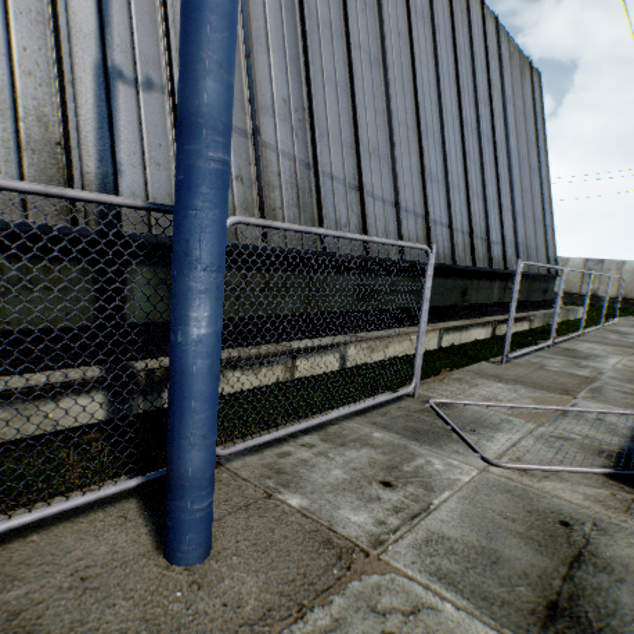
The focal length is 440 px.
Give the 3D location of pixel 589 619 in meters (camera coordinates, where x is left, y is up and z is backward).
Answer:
(-1.54, -1.72, -2.52)

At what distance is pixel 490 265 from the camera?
1483 centimetres

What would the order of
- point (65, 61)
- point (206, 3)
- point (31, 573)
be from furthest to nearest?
point (65, 61) → point (31, 573) → point (206, 3)

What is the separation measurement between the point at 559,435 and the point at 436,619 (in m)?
3.86

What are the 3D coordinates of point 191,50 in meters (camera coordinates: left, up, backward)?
(0.63, 1.34, -2.25)

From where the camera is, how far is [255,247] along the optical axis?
22.0ft

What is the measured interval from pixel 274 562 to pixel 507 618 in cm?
136

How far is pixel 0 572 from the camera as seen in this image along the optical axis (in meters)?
2.41

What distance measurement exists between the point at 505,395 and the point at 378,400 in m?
2.65

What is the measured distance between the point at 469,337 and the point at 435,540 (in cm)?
977

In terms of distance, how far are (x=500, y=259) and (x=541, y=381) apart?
842 centimetres

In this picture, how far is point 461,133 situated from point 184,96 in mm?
13358

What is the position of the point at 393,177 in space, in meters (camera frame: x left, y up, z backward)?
(-1.77, 3.22, -10.48)

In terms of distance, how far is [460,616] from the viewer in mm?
2438

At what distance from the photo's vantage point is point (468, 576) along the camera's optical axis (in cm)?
277

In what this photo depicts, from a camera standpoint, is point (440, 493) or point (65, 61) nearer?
point (440, 493)

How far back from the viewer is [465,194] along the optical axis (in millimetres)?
13803

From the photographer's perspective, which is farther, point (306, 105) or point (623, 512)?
point (306, 105)

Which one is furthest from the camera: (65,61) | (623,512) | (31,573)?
(65,61)

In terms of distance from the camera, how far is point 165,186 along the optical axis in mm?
5900

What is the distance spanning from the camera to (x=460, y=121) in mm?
13839

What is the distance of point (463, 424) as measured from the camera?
557 centimetres

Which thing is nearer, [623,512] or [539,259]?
[623,512]
